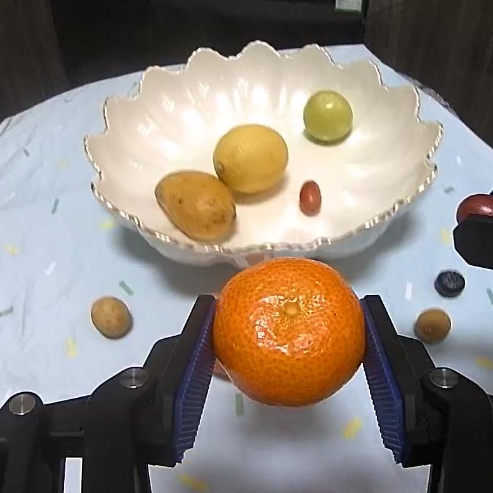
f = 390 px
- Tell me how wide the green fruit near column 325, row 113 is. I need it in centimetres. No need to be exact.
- Looks like 5 cm.
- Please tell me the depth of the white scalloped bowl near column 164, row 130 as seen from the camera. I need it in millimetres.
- That's 351 mm.
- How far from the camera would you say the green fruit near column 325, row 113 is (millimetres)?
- It's roughly 351 mm from the lens.
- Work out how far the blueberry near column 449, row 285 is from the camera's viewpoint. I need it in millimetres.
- Estimated at 253 mm.
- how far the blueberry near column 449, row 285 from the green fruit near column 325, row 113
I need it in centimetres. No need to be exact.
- I'd say 19 cm.
